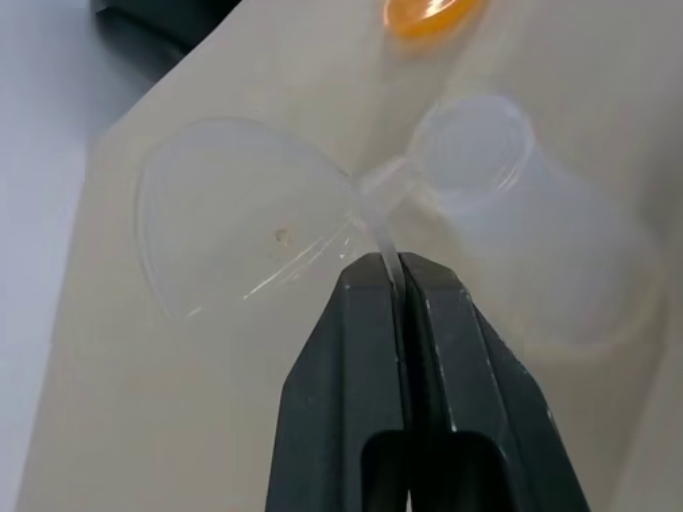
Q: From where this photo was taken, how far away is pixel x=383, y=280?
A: 3.1in
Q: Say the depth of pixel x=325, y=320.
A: 3.0in
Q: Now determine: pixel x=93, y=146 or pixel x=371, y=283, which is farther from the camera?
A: Pixel x=93, y=146
